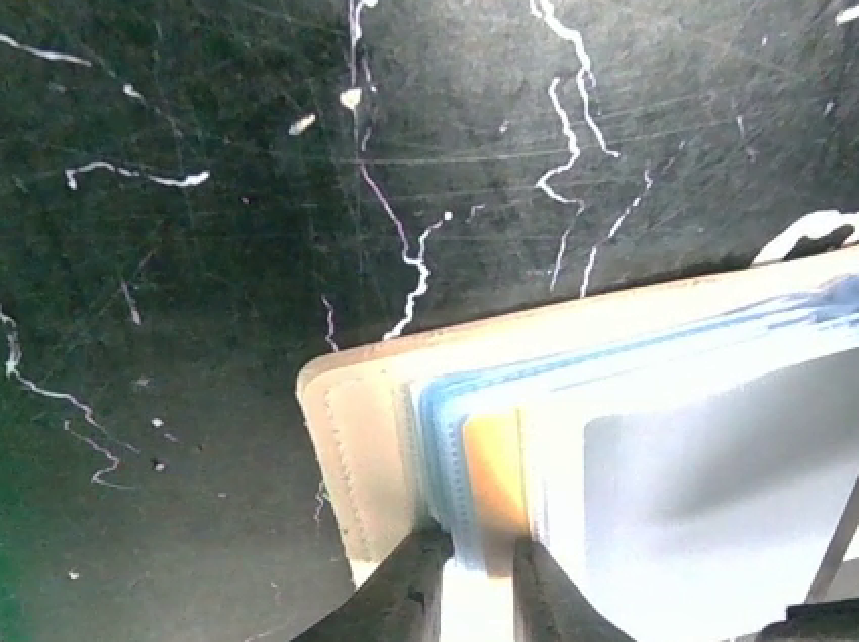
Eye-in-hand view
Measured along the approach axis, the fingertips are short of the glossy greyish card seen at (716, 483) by 0.3 inches.
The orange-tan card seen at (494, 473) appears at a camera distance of 5.1 inches.
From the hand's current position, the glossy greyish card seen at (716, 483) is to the right.
